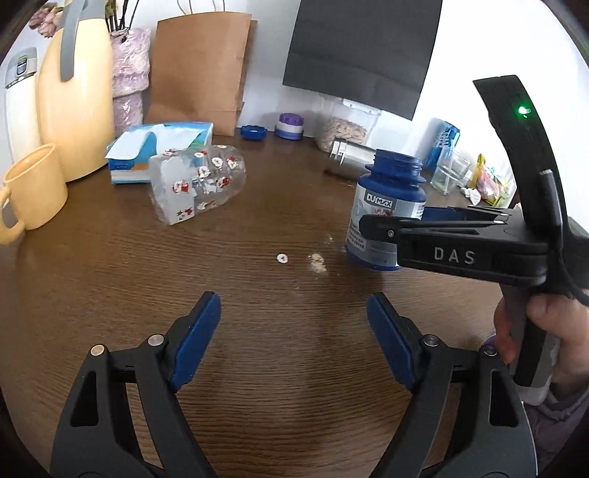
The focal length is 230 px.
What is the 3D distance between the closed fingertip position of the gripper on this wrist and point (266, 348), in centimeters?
4.5

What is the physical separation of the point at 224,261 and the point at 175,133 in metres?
0.17

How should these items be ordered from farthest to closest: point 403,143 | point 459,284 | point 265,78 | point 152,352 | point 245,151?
point 403,143 > point 265,78 > point 245,151 > point 459,284 > point 152,352

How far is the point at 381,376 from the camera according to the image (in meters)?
0.13

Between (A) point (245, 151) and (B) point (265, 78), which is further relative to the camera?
(B) point (265, 78)

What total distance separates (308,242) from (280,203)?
67 millimetres

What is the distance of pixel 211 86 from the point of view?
0.34 meters

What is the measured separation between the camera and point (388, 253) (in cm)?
17.2

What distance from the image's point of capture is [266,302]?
16.5 centimetres

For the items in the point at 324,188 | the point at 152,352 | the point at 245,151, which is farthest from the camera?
the point at 245,151

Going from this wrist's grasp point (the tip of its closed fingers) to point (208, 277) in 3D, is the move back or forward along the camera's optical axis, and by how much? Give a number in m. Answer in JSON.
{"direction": "forward", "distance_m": 0.038}

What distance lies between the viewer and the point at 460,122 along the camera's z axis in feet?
1.53

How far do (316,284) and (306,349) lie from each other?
0.06 metres

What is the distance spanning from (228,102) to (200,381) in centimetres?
42.9

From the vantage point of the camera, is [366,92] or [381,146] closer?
[366,92]

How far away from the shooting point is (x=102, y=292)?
12.8 centimetres

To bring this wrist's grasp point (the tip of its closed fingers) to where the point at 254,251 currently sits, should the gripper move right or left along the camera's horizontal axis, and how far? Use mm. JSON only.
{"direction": "left", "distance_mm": 33}

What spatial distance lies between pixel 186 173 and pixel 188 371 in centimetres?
15.7

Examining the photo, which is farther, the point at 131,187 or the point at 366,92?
the point at 366,92

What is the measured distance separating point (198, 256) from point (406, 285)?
0.20 meters

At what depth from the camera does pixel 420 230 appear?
102mm

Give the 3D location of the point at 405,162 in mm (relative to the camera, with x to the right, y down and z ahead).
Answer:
(85, -54, 150)

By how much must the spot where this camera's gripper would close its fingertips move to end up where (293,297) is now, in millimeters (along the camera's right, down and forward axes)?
(1, 15, 43)

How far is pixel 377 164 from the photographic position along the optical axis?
0.538ft

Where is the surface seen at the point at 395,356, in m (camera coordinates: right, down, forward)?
(0.041, 0.048, 0.073)

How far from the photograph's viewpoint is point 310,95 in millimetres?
432

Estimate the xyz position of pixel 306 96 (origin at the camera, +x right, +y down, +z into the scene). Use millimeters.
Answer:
(31, -304, 433)
